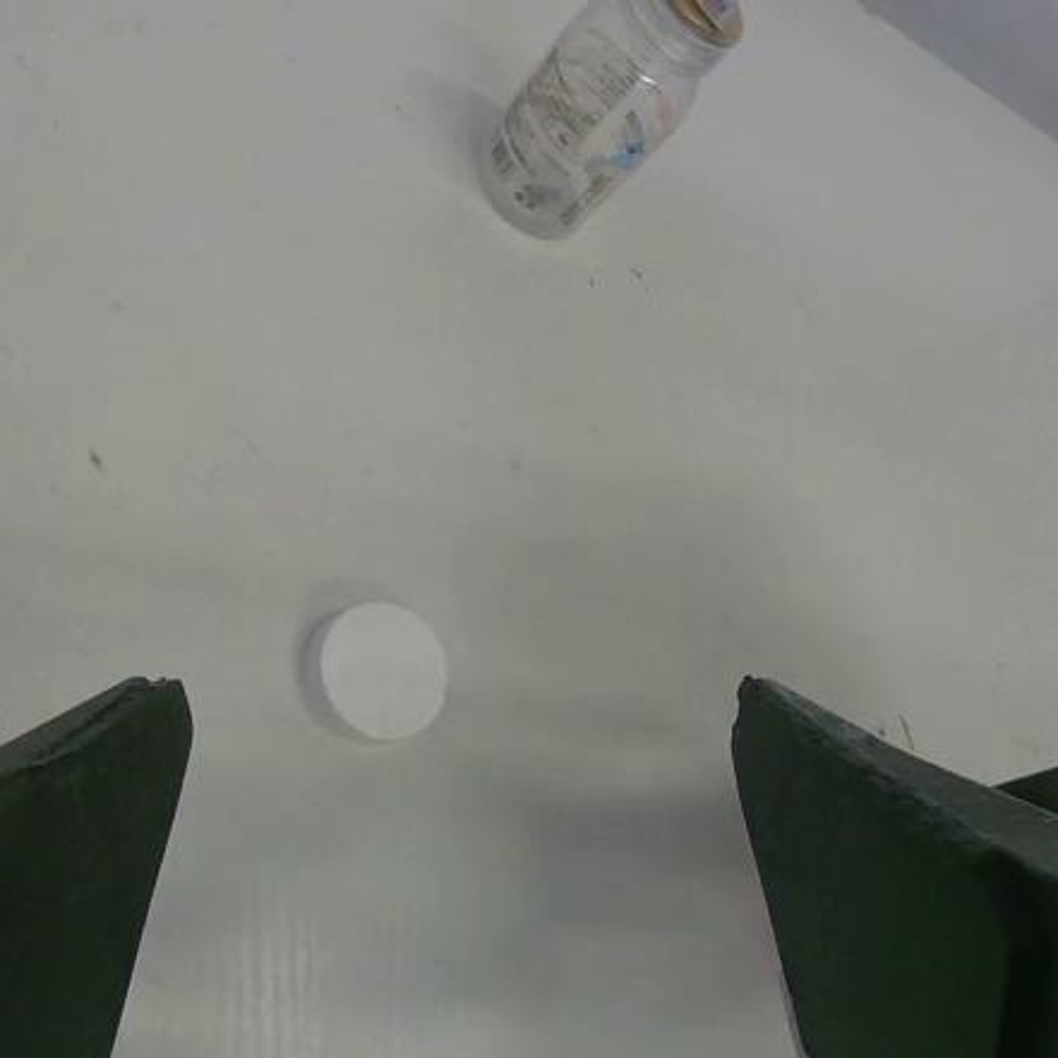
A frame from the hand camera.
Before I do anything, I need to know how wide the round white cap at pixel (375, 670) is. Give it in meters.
0.040 meters
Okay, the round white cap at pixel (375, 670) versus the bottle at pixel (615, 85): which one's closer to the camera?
The round white cap
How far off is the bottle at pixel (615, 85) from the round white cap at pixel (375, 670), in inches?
8.0 inches
